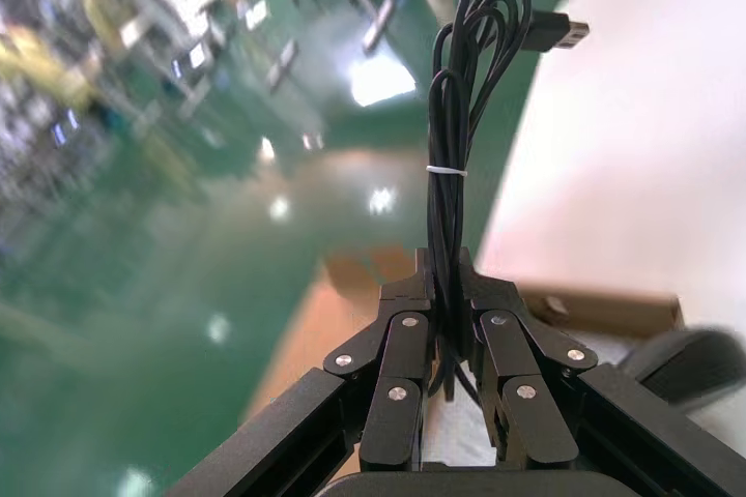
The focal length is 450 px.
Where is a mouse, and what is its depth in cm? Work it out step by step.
Pixel: (692, 362)
Opposite edges: (671, 333), (706, 405)
Apparent size = √((706 − 671)² + (405 − 333)²) = 80 px
Actual size ≈ 4.5 cm
Distance = focal length × actual size / apparent size = 450 × 4.5 / 80 = 25.3 cm
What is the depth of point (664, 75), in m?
0.450
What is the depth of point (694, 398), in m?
0.249
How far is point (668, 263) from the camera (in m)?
0.346
